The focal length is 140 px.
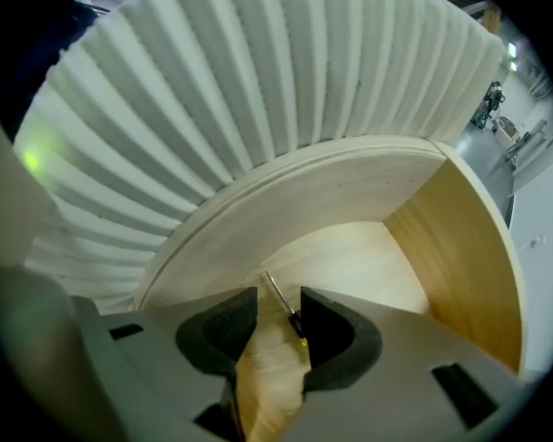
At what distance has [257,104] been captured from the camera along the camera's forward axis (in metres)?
0.039

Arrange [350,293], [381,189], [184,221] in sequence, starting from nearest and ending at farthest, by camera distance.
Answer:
1. [184,221]
2. [381,189]
3. [350,293]

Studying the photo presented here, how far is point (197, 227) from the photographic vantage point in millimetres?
57

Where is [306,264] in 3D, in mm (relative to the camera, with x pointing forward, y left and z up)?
(133, -30, -44)

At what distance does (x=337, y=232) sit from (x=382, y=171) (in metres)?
0.084

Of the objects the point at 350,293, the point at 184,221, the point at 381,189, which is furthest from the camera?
the point at 350,293

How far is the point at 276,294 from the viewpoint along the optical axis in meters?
0.127

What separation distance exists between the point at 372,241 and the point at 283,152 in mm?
129

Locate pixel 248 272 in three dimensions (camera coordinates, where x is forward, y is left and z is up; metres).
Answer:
(0.133, 0.029, -0.053)

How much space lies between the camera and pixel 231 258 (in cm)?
9.0

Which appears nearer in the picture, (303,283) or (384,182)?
(384,182)

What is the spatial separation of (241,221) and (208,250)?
0.083ft

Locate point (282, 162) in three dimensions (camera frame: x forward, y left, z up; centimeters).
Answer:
(6.0, -0.3, 2.7)

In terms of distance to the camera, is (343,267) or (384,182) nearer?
(384,182)

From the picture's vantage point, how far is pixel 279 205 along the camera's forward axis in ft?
0.243

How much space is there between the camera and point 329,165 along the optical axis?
5.8 cm

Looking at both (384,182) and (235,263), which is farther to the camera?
(235,263)

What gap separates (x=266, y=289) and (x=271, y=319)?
0.030 meters

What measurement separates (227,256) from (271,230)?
0.034m

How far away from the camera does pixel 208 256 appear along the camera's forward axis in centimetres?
7.2

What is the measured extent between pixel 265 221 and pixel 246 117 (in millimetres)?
55

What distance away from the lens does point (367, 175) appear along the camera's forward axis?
6.8 cm

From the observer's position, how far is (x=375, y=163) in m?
0.060
